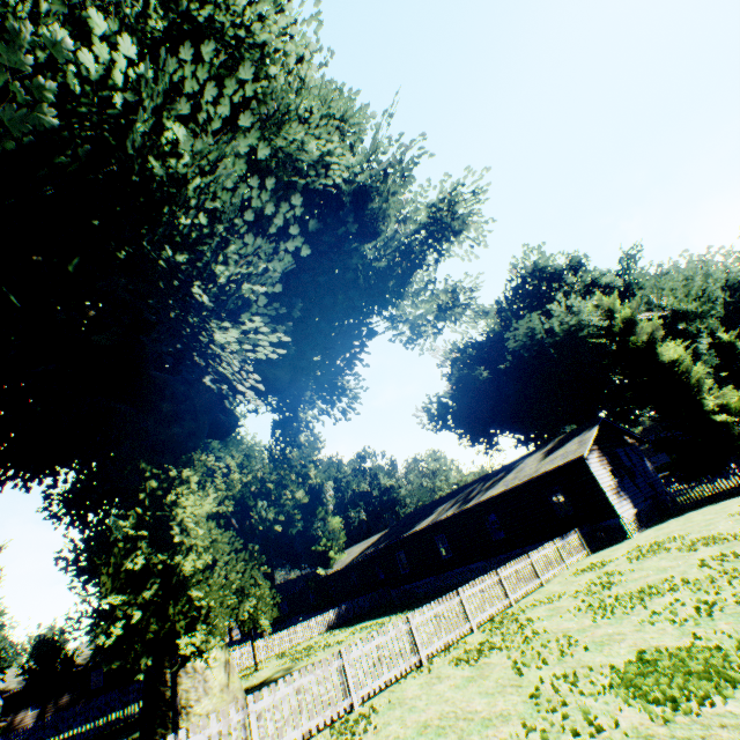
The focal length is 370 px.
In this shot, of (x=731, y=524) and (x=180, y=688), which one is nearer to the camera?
(x=180, y=688)

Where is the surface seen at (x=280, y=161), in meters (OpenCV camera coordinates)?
(-4.20, -9.78, 17.34)

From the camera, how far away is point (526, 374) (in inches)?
1389

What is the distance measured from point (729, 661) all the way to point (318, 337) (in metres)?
19.0

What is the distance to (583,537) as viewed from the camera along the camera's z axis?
1950 cm

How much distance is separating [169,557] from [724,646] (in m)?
11.9

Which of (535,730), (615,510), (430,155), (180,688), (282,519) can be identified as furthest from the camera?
(282,519)

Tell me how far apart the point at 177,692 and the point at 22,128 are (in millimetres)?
13826

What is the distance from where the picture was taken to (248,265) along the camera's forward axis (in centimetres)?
1202

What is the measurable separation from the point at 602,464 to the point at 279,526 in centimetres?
3391

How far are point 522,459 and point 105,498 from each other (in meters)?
27.9

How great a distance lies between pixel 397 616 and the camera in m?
22.9

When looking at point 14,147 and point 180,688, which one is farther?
point 180,688

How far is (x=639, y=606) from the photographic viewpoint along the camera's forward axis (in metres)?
8.83

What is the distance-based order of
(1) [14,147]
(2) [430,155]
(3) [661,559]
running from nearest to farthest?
(1) [14,147]
(3) [661,559]
(2) [430,155]

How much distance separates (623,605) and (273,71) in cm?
2349

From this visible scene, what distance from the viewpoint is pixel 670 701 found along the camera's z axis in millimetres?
4855

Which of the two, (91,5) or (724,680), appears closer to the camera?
(724,680)

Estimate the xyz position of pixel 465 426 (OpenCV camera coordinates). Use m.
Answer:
(9.89, 5.82, 38.38)

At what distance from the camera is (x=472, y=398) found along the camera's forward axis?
3800 cm

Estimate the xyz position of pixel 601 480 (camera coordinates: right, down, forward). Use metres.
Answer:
(12.99, 6.19, 20.73)

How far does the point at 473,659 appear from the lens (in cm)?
933

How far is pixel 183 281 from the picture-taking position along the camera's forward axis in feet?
44.1
